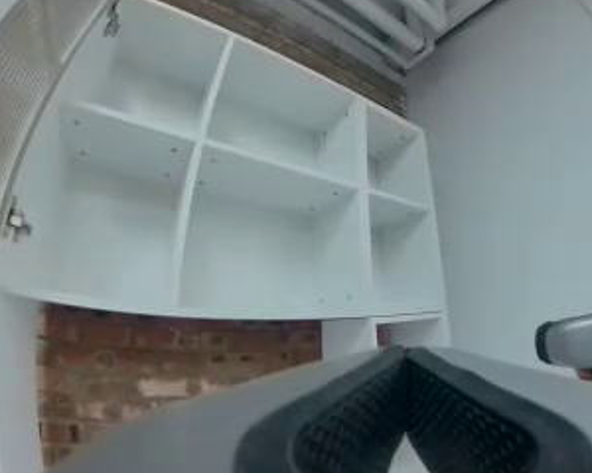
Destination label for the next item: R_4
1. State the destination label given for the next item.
R_4
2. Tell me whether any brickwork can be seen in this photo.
Yes, some brickwork is visible.
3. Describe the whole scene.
The camera looks up at a white wall cabinet with empty compartments, mounted against a brick wall. A hinged door with a ribbed panel stands open on the left, and a plain pale wall is on the right. Dark gripper fingers show at the bottom, and white pipes run near the ceiling.
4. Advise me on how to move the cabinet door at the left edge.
Swing it gently on its hinges.
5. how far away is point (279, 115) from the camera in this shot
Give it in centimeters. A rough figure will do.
96 cm
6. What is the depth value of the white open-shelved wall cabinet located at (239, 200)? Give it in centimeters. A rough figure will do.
86 cm
